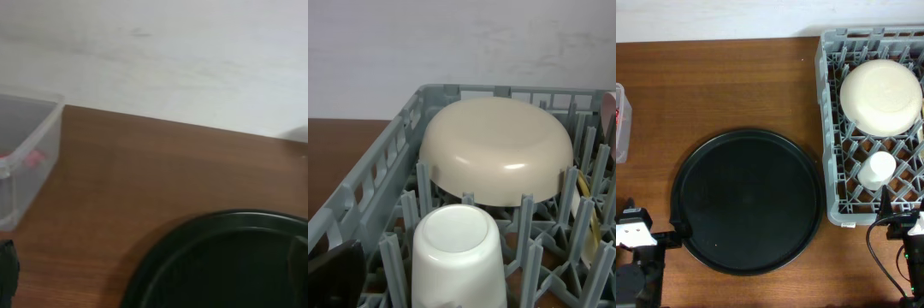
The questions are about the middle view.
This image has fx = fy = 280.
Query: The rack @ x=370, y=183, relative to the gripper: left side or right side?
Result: Left.
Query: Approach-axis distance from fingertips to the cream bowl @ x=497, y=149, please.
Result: Roughly 20.0 cm.
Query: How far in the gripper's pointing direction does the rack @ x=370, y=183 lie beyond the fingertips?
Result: Roughly 17.5 cm.
